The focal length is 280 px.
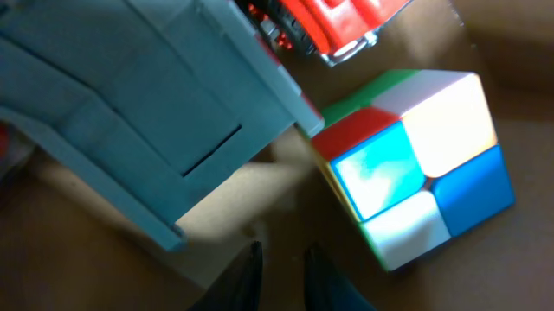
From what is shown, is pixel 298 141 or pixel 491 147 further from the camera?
pixel 298 141

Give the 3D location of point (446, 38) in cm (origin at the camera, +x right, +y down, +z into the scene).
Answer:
(7.4, -5.3, 12.4)

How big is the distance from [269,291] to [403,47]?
0.452 ft

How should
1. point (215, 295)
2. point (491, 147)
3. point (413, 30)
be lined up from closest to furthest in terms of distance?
point (215, 295) → point (491, 147) → point (413, 30)

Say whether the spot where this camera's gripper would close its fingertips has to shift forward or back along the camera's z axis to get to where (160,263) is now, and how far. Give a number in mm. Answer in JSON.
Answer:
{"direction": "forward", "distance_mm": 46}

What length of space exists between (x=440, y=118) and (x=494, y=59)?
72 millimetres

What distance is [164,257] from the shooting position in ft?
0.46

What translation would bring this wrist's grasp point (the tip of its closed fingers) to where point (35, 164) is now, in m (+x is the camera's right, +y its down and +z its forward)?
(-0.106, -0.030, 0.027)

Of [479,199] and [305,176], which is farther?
[305,176]

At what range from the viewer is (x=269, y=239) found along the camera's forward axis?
0.14 m

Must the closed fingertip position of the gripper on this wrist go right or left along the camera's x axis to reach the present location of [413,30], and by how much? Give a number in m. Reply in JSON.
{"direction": "right", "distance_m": 0.059}

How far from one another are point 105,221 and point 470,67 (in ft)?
0.61

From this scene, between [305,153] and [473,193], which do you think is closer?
[473,193]

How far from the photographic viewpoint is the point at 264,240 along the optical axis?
144mm

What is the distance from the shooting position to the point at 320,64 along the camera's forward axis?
4.74 inches

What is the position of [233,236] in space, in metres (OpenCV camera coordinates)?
(-0.023, 0.040, 0.141)

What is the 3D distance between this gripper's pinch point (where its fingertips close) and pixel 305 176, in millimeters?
49

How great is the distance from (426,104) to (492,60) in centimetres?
7.5

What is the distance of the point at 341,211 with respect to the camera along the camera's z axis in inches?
5.64

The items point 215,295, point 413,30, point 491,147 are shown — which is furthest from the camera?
point 413,30

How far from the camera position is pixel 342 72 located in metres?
0.12

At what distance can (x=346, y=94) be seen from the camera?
0.409ft

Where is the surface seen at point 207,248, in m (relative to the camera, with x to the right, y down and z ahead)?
(-0.036, 0.047, 0.142)

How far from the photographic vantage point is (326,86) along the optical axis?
4.87 inches

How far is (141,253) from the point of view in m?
0.14

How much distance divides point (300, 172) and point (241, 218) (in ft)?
0.12

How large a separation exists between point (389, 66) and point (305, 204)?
0.245 feet
